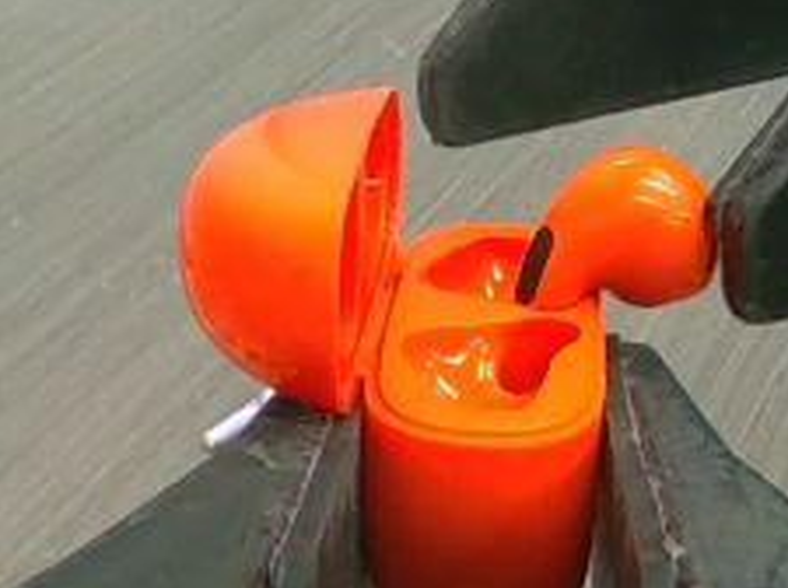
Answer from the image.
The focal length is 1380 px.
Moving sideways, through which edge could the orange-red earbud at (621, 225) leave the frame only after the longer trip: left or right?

left

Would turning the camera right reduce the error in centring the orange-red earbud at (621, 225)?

yes

